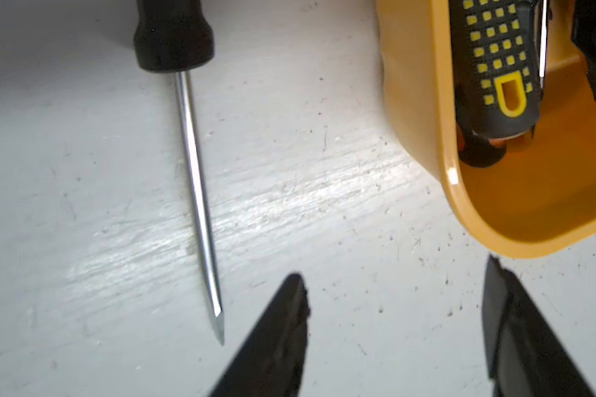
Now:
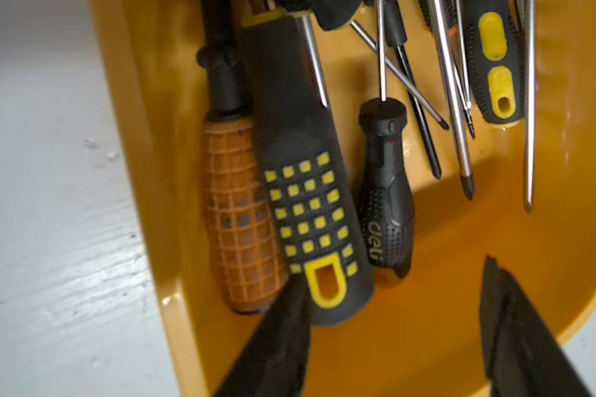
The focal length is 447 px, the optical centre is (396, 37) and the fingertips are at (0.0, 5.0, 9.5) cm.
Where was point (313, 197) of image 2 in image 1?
[502, 23]
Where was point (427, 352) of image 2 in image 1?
[576, 175]
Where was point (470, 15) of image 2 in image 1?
out of view
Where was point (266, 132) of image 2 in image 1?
out of view
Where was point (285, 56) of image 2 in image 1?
out of view
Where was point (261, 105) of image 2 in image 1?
out of view
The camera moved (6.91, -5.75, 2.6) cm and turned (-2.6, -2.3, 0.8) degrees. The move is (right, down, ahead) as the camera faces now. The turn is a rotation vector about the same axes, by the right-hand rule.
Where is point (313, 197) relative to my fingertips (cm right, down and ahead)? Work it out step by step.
Same point in image 1: (502, 23)
Lens distortion: small
Corrected for the turn = (502, 23) rotated by (2.6, 2.3, -0.8) degrees = (521, 1)
Shift in x = 521 - 313 = 208 px
Pixels from centre = 521 - 396 = 125 px
Depth = (focal length × move right - pixels from centre × move ahead) / shift = (447 × 6.91 - 125 × 2.6) / 208 = (3088.77 - 325) / 208 = 2763.77 / 208 = 13.3 cm
Right of the camera ≈ -2.5 cm
Down from the camera ≈ 4.5 cm
Offset = (right, down, depth) - fingertips = (-2.5, 4.5, 13.3) - (0.0, 5.0, 9.5) = (-2.5, -0.5, 3.8) cm
Is that point where the fingertips would close? no
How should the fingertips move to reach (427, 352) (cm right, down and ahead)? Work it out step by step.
Same point in image 1: (576, 175)
Lens distortion: small
Corrected for the turn = (576, 175) rotated by (2.6, 2.3, -0.8) degrees = (597, 153)
Shift in y = 153 - 352 = -199 px
Pixels from centre = 153 - 37 = 116 px
Depth = (focal length × move down - pixels from centre × move ahead) / shift = (447 × (-5.75) - 116 × 2.6) / (-199) = (-2570.25 - 301.6) / (-199) = -2871.85 / (-199) = 14.4 cm
Right of the camera ≈ 1.0 cm
Down from the camera ≈ 9.5 cm
Offset = (right, down, depth) - fingertips = (1.0, 9.5, 14.4) - (0.0, 5.0, 9.5) = (1.0, 4.5, 4.9) cm
Is that point where the fingertips would close? no
